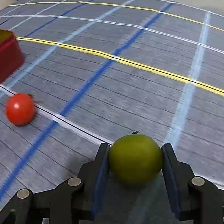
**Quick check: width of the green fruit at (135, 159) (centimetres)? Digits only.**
3.3

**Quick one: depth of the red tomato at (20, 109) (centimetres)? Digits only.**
13.2

